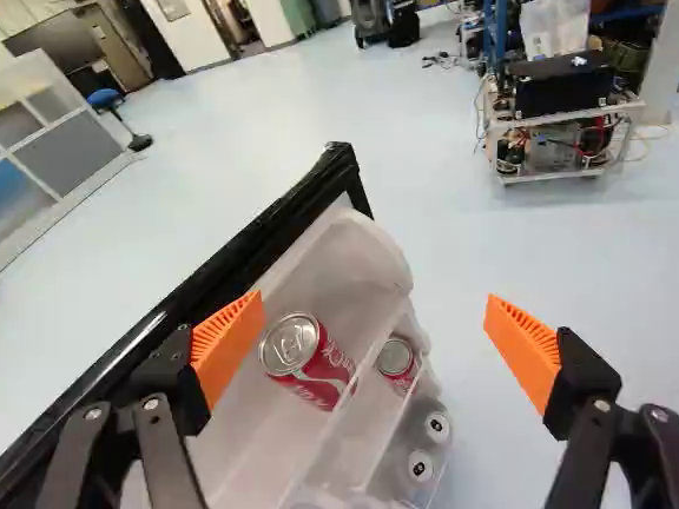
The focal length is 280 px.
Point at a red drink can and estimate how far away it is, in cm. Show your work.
Location: (397, 367)
Edge pixels: (385, 376), (413, 353)
Apparent size = √((413 − 385)² + (376 − 353)²) = 36 px
True size ≈ 5.4 cm
Distance from the camera = focal length × true size ÷ apparent size = 280 × 5.4 ÷ 36 = 42.0 cm
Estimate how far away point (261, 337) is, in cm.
23.5
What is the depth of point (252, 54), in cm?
610.2
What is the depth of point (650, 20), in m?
1.49
